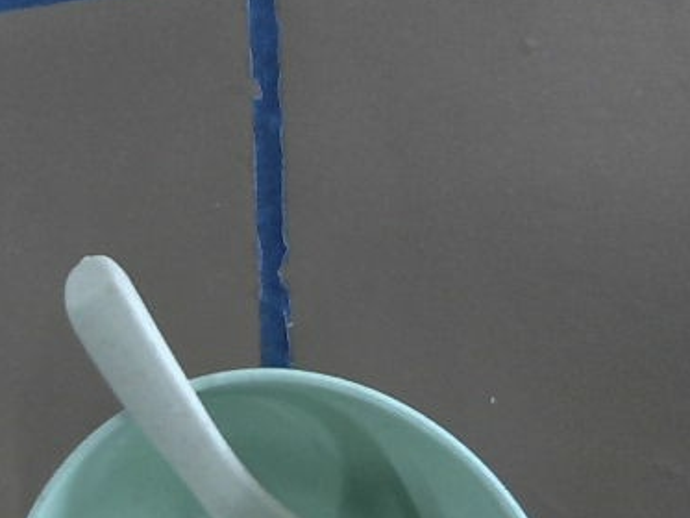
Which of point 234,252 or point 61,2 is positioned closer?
point 234,252

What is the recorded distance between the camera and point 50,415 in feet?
0.879

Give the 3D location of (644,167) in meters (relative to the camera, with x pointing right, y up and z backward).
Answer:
(0.085, 0.026, -0.254)

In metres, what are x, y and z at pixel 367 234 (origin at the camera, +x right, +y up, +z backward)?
(0.007, 0.008, -0.262)

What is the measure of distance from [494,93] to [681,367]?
0.310ft

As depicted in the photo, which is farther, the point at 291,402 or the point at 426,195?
the point at 426,195

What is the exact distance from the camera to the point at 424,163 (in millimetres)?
263

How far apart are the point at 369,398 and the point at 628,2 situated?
146mm

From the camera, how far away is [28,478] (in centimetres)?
26.6

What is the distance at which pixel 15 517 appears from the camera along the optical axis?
0.870ft

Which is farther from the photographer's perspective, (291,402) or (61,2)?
(61,2)

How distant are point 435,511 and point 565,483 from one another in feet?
0.150

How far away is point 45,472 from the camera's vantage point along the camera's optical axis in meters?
0.266

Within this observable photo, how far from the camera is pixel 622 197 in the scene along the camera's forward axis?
0.254 metres

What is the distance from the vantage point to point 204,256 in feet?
0.879

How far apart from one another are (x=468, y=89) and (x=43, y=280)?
148 millimetres

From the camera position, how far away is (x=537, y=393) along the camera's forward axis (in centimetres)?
24.9

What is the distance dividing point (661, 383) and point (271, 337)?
112mm

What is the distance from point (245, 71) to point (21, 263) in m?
0.098

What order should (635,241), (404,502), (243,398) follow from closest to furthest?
(243,398) → (404,502) → (635,241)

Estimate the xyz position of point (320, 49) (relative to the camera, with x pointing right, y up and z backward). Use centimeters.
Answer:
(-0.8, 6.6, -27.2)

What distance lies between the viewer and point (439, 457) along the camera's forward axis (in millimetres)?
200

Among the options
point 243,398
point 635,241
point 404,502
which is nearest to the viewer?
point 243,398
